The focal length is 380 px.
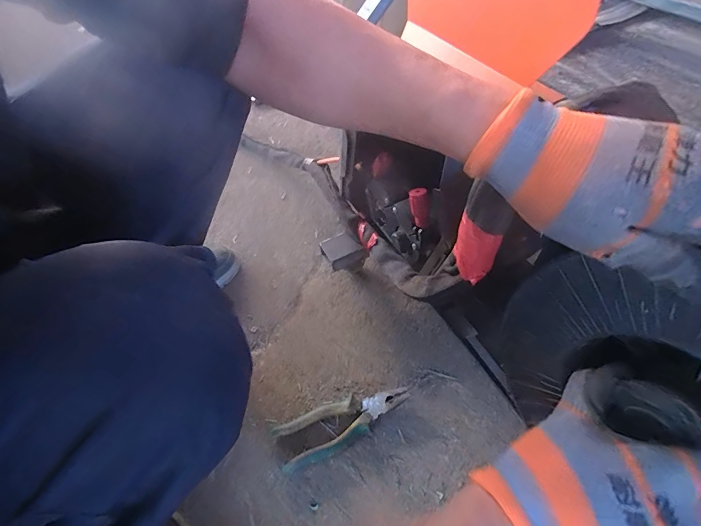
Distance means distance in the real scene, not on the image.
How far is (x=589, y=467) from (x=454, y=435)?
1.031 ft

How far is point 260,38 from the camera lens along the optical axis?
0.947 ft

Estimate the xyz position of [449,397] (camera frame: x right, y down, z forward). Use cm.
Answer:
(14.6, 20.0, 57.1)

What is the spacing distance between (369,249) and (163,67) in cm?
45.8

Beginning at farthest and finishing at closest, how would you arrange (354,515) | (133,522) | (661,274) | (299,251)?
1. (299,251)
2. (354,515)
3. (661,274)
4. (133,522)

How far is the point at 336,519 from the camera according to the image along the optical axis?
18.86 inches

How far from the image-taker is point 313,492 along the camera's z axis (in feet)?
1.64

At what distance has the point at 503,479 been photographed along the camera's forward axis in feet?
0.87

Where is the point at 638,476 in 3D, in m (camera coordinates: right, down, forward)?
(0.167, 0.124, 0.227)

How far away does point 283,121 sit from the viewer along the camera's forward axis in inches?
42.25

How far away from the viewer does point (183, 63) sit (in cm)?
61.5

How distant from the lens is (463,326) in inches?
20.90

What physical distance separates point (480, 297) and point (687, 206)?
38.2 centimetres

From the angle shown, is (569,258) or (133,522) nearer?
(133,522)

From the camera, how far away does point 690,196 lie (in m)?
0.18

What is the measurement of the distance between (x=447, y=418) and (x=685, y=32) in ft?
5.02

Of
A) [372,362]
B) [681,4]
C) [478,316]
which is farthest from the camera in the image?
[681,4]

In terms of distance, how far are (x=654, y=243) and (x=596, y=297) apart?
7.7cm

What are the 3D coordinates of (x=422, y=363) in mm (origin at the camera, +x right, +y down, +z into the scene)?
(114, 158, 605)

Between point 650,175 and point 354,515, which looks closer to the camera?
point 650,175

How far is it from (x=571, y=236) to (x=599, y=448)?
0.463ft

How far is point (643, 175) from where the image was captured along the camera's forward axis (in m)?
0.19

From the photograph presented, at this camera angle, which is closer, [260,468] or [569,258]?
[569,258]
